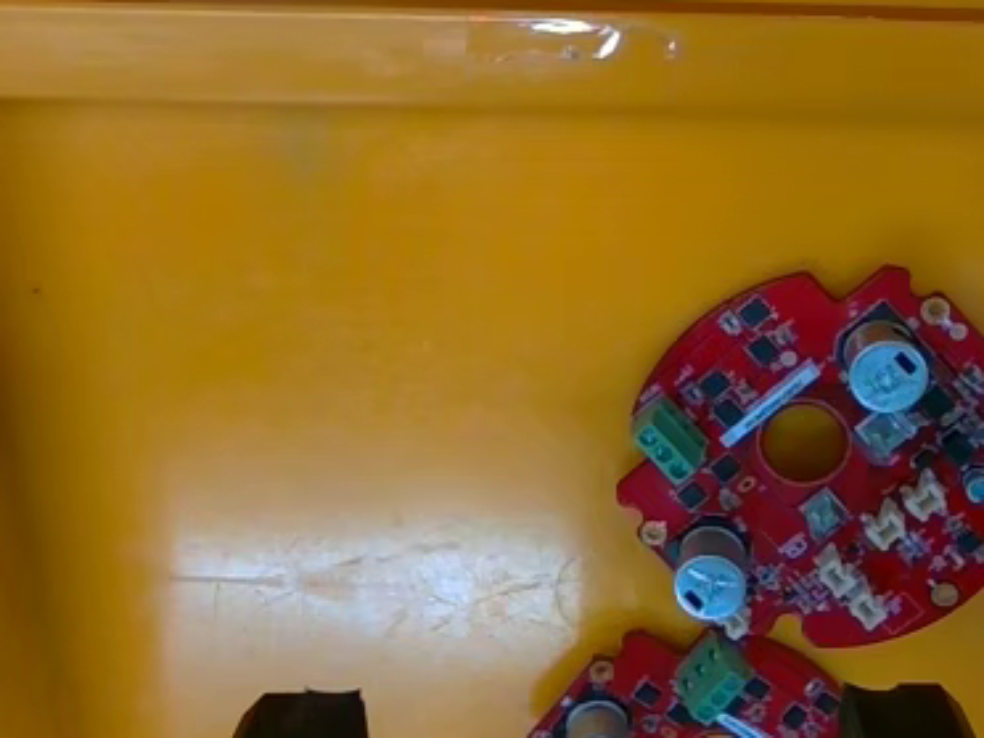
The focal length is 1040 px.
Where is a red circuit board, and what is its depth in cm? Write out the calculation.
Location: (898, 530)
Edge pixels: (702, 320), (965, 599)
Apparent span = sqrt((965 - 702)**2 + (599 - 320)**2) = 383 px
Physical span ~ 9.0 cm
Distance = focal length * physical span / apparent span = 1040 * 9.0 / 383 = 24.4 cm
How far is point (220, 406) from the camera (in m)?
0.247
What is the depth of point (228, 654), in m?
0.273
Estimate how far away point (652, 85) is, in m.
0.156
